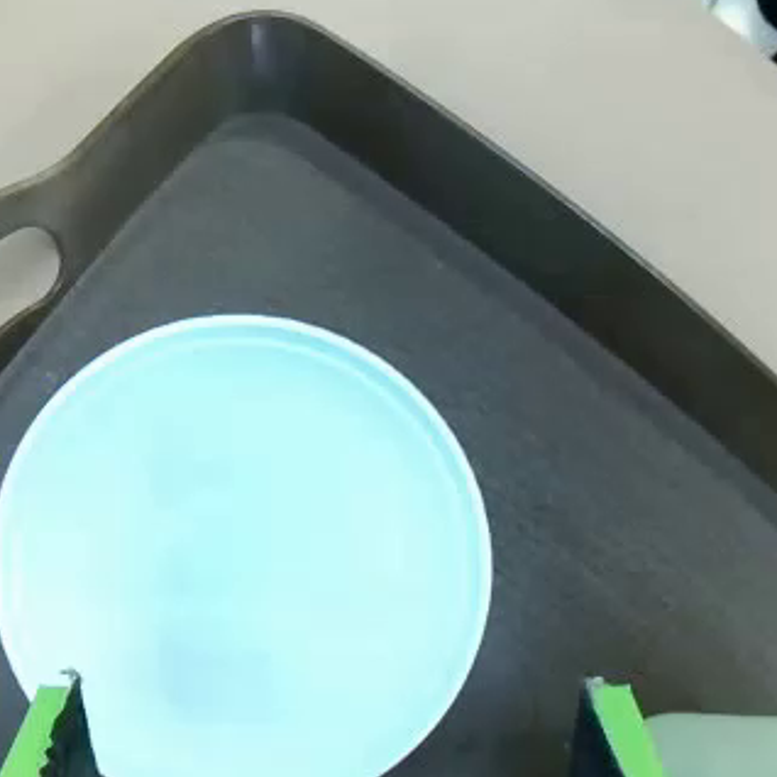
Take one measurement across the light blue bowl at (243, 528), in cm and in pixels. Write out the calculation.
True size: about 11.2 cm
Opposite edges: (72, 381), (414, 746)
Size in pixels = sqrt((414 - 72)^2 + (746 - 381)^2) = 500 px
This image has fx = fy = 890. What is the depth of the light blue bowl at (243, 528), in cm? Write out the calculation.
Depth = focal length * true size / size in pixels = 890 * 11.2 / 500 = 19.9 cm
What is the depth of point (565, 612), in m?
0.256
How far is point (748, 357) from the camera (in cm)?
25.2
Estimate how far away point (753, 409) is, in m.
0.260
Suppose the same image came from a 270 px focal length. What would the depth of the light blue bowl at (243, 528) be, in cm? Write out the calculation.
Depth = focal length * true size / size in pixels = 270 * 11.2 / 500 = 6.0 cm
